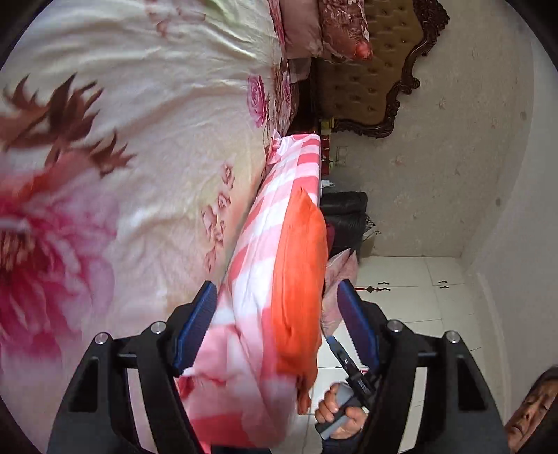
Query: Give me the range from the camera to the surface at (111,317). In centimeters, please. Roughly is fine. Number only.
Result: 11
Query: Let me know the depth of the surface at (217,92). In centimeters, please. Roughly is fine. Number only.
Result: 23
Query: Give the depth of the surface at (433,323) relative to the camera. In centimeters, please. Roughly is fine. Number only.
Result: 156
